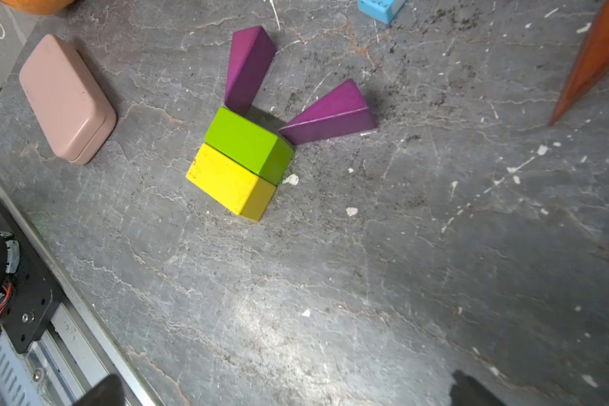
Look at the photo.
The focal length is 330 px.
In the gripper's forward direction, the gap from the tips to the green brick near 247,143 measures 6.6 in.
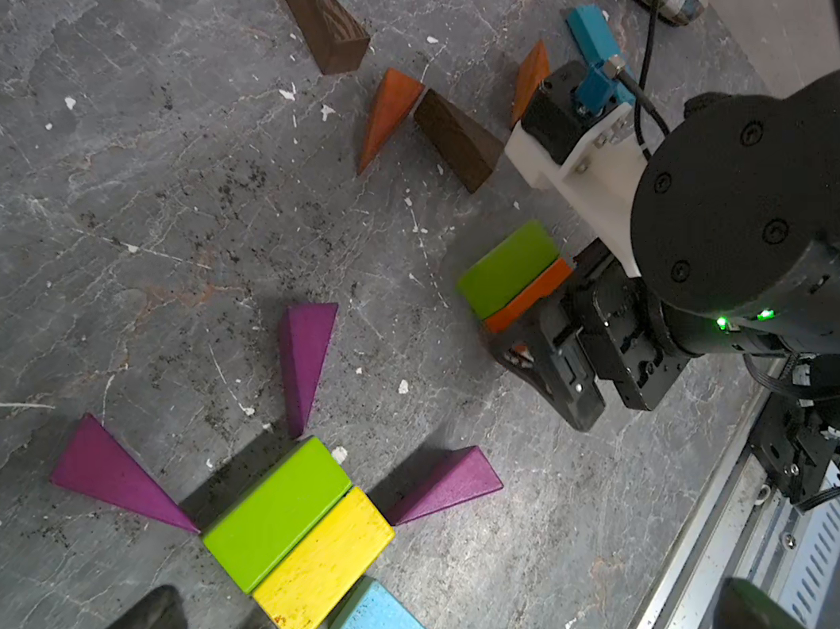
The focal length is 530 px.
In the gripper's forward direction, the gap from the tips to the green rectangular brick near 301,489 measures 4.6 in.
